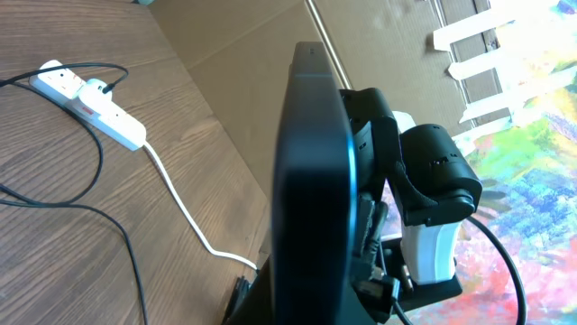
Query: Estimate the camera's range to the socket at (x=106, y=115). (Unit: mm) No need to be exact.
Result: 552 millimeters
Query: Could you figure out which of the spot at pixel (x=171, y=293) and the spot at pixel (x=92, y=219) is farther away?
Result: the spot at pixel (x=171, y=293)
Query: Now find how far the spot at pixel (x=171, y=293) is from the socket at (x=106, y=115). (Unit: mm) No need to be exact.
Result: 361 millimeters
